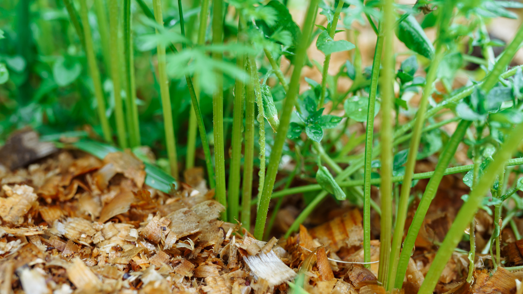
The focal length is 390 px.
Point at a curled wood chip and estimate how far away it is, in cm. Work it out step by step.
Location: (268, 266)
Edge pixels: (243, 242), (289, 280)
Size in the image = √((289 − 243)² + (280 − 242)²) = 60 px
True size ≈ 2.7 cm
Distance from the camera = focal length × true size / size in the image = 390 × 2.7 / 60 = 17.6 cm
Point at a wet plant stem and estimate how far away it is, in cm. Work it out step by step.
Location: (410, 167)
Edge pixels: (385, 288), (438, 44)
Size in the image = √((438 − 385)² + (288 − 44)²) = 250 px
True size ≈ 9.7 cm
Distance from the camera = focal length × true size / size in the image = 390 × 9.7 / 250 = 15.1 cm
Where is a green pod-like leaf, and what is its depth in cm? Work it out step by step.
Location: (270, 108)
Edge pixels: (263, 85), (276, 131)
Size in the image = √((276 − 263)² + (131 − 85)²) = 48 px
True size ≈ 2.2 cm
Distance from the camera = focal length × true size / size in the image = 390 × 2.2 / 48 = 17.9 cm
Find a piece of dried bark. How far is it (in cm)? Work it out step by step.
Location: (340, 231)
Edge pixels: (312, 237), (361, 225)
Size in the image = √((361 − 312)² + (237 − 225)²) = 50 px
True size ≈ 3.0 cm
Distance from the camera = focal length × true size / size in the image = 390 × 3.0 / 50 = 23.4 cm
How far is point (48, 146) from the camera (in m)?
0.273
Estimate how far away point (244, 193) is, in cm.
20.3
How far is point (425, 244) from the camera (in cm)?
21.9
